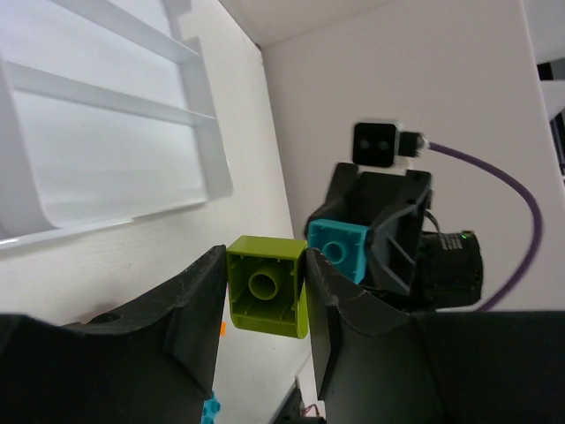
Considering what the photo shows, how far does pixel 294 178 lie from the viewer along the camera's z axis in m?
0.821

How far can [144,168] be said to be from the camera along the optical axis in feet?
1.107

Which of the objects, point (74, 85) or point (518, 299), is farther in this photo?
point (518, 299)

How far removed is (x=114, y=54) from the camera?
0.325 metres

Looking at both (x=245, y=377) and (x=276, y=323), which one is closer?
(x=276, y=323)

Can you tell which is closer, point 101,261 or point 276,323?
point 276,323

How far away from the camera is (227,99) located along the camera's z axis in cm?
56.8

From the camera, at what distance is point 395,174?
0.329 metres

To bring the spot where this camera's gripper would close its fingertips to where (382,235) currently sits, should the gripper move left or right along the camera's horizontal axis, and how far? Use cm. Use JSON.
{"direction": "right", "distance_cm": 6.8}

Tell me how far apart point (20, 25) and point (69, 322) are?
211 millimetres

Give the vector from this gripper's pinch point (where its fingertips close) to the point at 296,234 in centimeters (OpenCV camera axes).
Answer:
(3.3, 2.5, 66.3)

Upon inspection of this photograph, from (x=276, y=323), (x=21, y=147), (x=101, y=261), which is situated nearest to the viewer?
(x=276, y=323)

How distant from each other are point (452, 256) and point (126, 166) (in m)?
0.310

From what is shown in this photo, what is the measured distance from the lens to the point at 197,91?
434 millimetres

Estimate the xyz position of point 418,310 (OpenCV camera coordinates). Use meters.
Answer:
(0.132, 0.092, 0.338)

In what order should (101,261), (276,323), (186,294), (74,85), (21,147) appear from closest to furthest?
(186,294)
(276,323)
(21,147)
(74,85)
(101,261)

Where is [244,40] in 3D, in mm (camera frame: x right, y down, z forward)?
(-82, -366, 710)

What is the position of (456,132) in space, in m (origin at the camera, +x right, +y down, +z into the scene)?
(0.357, -0.174, 0.710)

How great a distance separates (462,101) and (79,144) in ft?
2.327

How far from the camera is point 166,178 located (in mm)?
367

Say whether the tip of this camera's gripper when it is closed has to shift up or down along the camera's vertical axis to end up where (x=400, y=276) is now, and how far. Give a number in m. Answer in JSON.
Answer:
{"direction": "down", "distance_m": 0.028}

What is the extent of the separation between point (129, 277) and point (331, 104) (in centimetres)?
63.4

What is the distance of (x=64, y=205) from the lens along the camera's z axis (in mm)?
247

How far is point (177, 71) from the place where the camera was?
0.427 metres

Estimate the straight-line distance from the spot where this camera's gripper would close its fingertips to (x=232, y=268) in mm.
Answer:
18

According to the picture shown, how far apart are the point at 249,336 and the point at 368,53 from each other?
2.128 ft

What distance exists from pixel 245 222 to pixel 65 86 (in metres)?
0.334
